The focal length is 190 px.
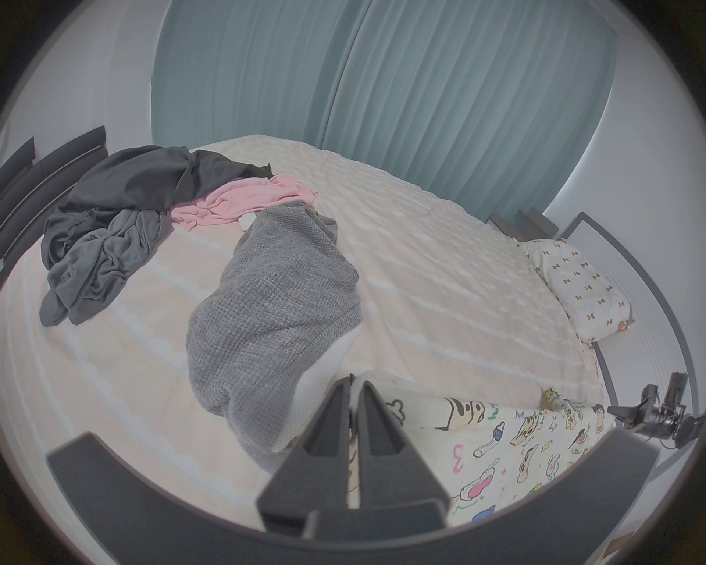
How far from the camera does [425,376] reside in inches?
8.13

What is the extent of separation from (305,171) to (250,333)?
593mm

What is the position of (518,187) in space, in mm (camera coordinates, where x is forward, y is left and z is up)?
(1020, -1214, 691)

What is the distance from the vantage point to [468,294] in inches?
14.04

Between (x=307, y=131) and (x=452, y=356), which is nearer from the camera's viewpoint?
(x=452, y=356)

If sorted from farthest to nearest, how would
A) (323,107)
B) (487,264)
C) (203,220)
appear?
(323,107), (487,264), (203,220)

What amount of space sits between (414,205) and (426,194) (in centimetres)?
29.2

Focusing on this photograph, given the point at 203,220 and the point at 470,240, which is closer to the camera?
the point at 203,220

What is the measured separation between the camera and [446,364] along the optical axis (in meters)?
0.23

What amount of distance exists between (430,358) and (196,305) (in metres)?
0.29

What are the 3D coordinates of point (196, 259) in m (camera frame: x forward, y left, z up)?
(0.220, 0.217, 0.033)

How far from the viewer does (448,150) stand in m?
0.97

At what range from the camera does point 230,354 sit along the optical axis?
104 mm

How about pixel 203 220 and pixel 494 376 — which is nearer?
pixel 494 376

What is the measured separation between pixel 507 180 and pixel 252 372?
5.449ft

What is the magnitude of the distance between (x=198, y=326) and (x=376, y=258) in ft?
0.93

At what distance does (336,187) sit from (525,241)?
3.590ft

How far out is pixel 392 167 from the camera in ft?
3.63

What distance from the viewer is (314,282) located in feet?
0.55

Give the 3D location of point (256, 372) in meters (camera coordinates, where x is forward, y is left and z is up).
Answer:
(0.102, 0.058, -0.055)

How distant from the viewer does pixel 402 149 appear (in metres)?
1.02

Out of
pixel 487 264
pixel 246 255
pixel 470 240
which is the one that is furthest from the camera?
pixel 470 240

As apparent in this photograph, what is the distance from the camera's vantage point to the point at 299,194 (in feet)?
1.13
